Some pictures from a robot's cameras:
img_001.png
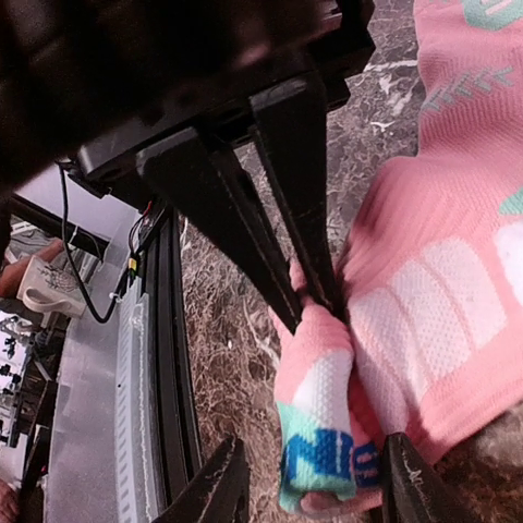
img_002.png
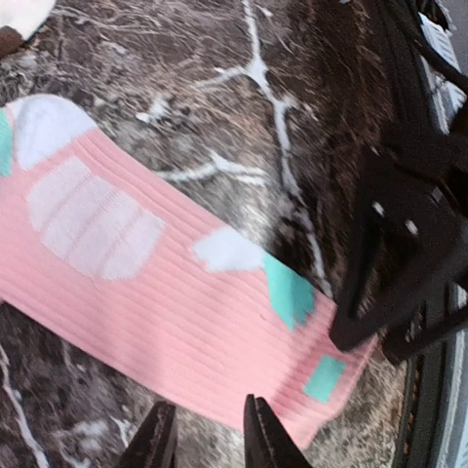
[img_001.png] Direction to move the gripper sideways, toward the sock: right.
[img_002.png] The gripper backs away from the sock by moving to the right.
